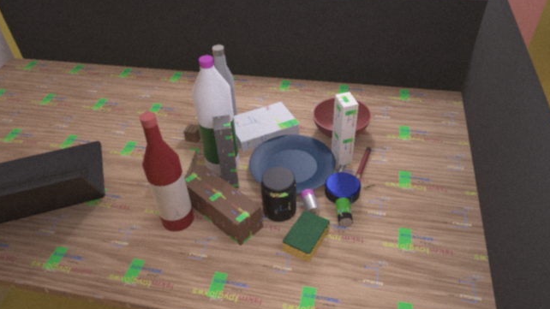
Estimate the distance that separates the box at (225, 149) and the battery at (343, 212). (in mm) Roughly is fine. Don't use digits.
three hundred four millimetres

How far away does the bottle at (165, 178) sit from the point where this was shot? (in mm) Roughly is fine. Don't use digits.
eight hundred eighty-nine millimetres

Is the laptop at (22, 198) out past 2000 millimetres from the camera? (Y/N)
N

From this vantage point, how far off is the point at (343, 4)? (in mm) Roughly is fine. Don't use digits.
one thousand three hundred thirty-seven millimetres

How much distance separates the camera from the box at (225, 149)? (in mm) Roughly is fine. Don't use digits.
one thousand eight millimetres

For the battery at (343, 212) and the point at (164, 32), whose distance to the camera is larger?
the point at (164, 32)

Is the point at (188, 201) more in the foreground than the point at (84, 158)? (Y/N)
Y

Guess how far the point at (16, 210) is from the lens. (in mm) Roughly is fine. Don't use digits.
nine hundred eighty-one millimetres

